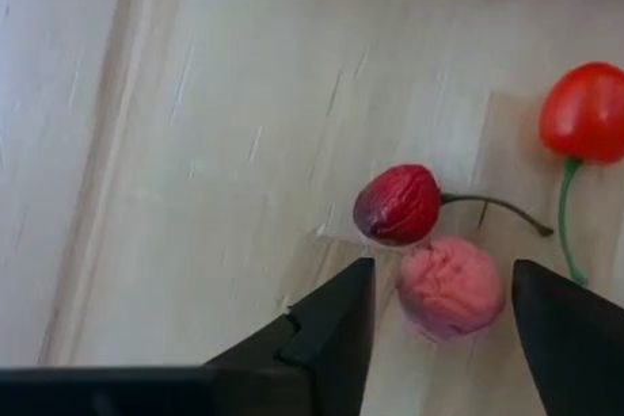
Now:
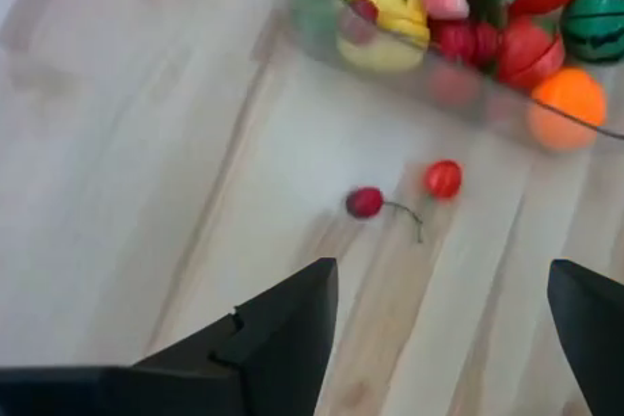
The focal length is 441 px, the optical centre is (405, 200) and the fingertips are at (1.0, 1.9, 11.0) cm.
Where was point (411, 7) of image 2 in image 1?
out of view
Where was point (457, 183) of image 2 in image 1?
out of view
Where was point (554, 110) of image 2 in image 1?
out of view
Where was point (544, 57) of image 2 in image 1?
out of view
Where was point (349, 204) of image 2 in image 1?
[364, 213]
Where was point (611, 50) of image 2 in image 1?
out of view
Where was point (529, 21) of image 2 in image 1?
out of view
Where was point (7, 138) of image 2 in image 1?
out of view
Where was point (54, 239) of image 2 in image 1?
out of view
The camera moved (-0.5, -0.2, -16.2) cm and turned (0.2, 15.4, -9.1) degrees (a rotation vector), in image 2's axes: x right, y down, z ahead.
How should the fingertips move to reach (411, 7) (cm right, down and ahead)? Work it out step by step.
In image 1: out of view, so can't triangulate
Estimated depth ≈ 23.3 cm
Right of the camera = (x − centre x) × depth / focal length = (411 − 405) × 23.3 / 441 = 0.3 cm
Down from the camera = (y − centre y) × depth / focal length = (7 − 200) × 23.3 / 441 = -10.2 cm
From the fingertips = (right, down, depth) − fingertips = (0.3, -10.2, 23.3) − (1.0, 1.9, 11.0) = (-0.7, -12.1, 12.3) cm
If I closed now, would that point be between the fingertips? no
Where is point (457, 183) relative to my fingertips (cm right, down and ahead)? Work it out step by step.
In image 1: out of view, so can't triangulate
Estimated depth ≈ 27.4 cm
Right of the camera = (x − centre x) × depth / focal length = (457 − 405) × 27.4 / 441 = 3.2 cm
Down from the camera = (y − centre y) × depth / focal length = (183 − 200) × 27.4 / 441 = -1.1 cm
From the fingertips = (right, down, depth) − fingertips = (3.2, -1.1, 27.4) − (1.0, 1.9, 11.0) = (2.2, -3.0, 16.4) cm
If I closed now, would that point be between the fingertips? no
